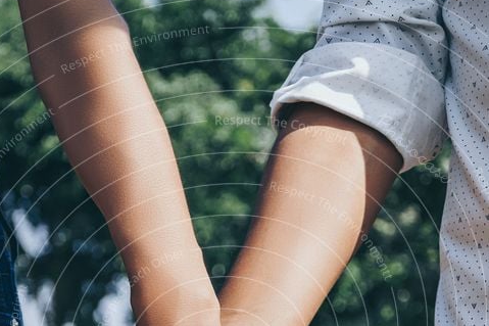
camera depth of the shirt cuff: 1.36 m.
